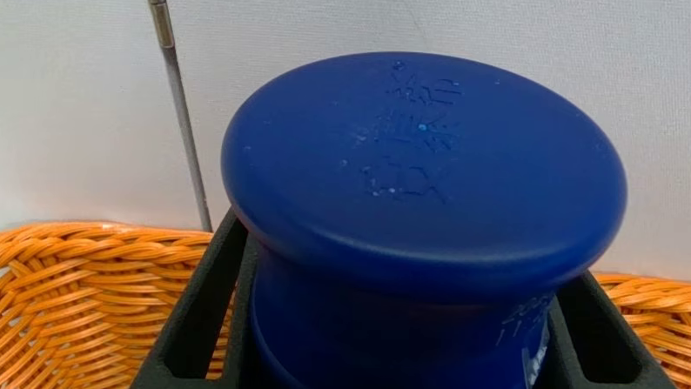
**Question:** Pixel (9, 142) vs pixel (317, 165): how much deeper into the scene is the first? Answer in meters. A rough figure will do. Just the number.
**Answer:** 0.12

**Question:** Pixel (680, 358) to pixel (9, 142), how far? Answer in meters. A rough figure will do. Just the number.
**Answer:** 0.24

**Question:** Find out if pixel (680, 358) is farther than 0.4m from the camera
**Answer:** No.

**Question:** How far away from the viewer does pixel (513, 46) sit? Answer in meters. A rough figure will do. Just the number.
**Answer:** 0.15

